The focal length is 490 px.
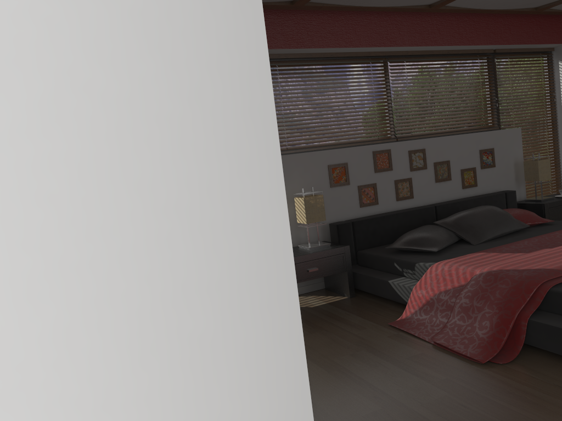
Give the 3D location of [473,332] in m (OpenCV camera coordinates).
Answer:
(1.05, 0.67, 2.66)

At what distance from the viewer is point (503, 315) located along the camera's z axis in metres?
2.56

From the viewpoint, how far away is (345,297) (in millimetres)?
3931

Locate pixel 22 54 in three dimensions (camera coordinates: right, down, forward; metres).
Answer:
(-0.20, -0.12, 0.37)

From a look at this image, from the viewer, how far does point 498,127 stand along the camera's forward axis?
5.46m

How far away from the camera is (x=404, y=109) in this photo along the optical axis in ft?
16.4

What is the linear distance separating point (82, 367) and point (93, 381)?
0.02m

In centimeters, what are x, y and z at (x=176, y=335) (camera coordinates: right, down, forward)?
(-9, 11, 43)

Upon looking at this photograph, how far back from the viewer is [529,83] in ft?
18.5

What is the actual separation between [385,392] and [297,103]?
2.85 m

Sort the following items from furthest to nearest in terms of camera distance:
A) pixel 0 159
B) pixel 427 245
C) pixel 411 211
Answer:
pixel 411 211 > pixel 427 245 > pixel 0 159

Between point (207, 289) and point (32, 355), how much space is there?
147 mm

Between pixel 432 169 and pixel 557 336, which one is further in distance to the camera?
pixel 432 169

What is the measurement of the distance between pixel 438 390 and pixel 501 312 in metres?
0.62

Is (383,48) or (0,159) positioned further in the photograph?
(383,48)

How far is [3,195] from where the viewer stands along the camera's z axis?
37 centimetres

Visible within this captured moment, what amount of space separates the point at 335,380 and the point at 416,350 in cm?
55

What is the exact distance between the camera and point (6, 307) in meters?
0.37

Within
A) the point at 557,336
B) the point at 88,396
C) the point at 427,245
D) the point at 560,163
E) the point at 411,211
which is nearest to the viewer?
the point at 88,396

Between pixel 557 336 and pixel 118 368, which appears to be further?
pixel 557 336

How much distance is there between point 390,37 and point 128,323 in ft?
15.4

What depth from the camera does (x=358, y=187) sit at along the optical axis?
4.40m

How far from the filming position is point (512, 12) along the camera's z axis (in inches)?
195
